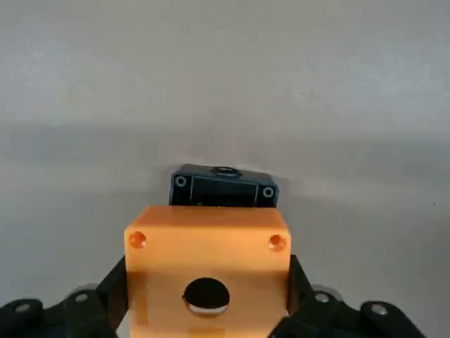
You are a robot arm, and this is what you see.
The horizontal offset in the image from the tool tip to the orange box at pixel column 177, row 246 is 1.3 centimetres to the left.
